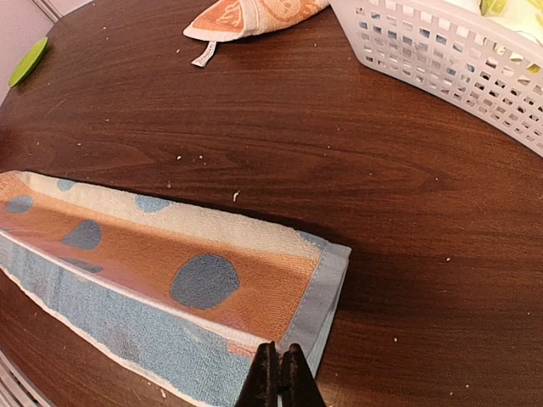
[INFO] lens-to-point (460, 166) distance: 17.5 centimetres
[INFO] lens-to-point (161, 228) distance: 21.0 centimetres
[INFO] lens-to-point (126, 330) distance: 18.7 centimetres
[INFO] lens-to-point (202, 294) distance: 18.0 centimetres
